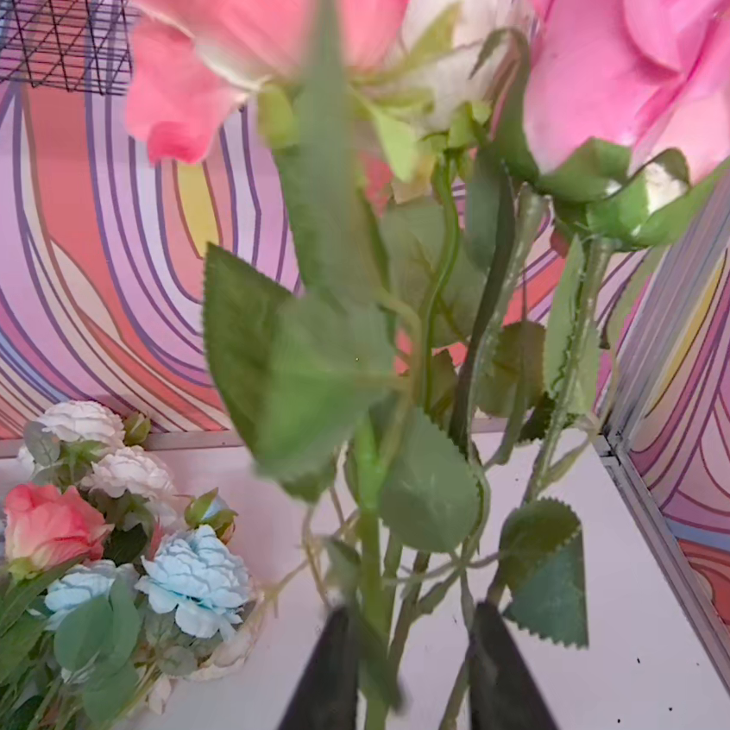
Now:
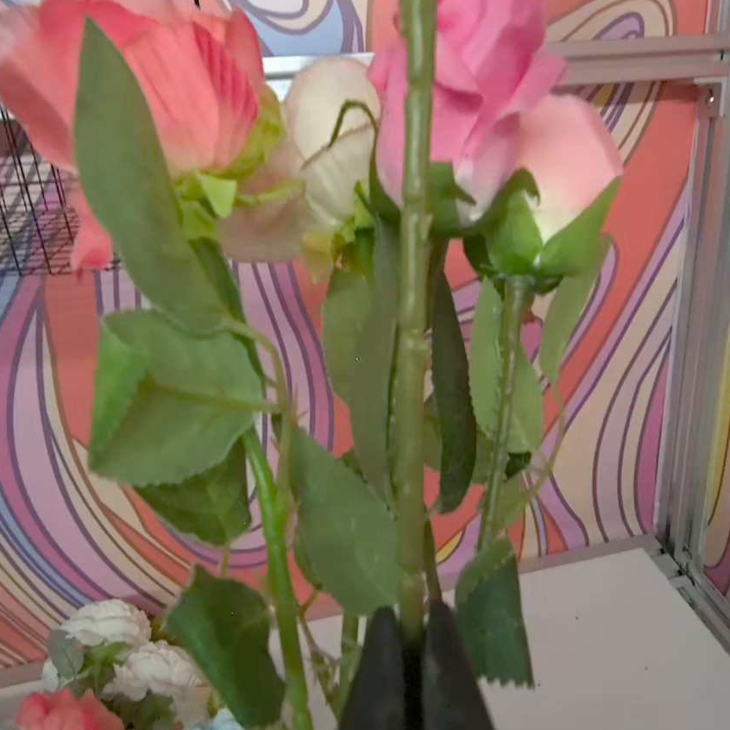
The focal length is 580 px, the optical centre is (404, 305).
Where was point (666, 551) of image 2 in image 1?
[602, 433]
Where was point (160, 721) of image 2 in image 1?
[134, 514]
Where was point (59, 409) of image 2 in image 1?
[38, 207]
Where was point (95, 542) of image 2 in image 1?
[69, 342]
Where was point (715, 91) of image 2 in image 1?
out of view
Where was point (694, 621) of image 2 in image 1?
[616, 498]
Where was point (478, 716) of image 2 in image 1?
on the gripper
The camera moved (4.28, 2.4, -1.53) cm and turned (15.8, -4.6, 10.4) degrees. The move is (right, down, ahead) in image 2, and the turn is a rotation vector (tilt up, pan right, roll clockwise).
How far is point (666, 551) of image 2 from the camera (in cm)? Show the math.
Same point in image 1: (602, 433)
Lens distortion: small, but non-square pixels can throw off triangulation
Depth ≈ 62.5 cm
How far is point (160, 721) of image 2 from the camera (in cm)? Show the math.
Same point in image 1: (134, 514)
Lens distortion: small, but non-square pixels can throw off triangulation
Depth ≈ 43.1 cm
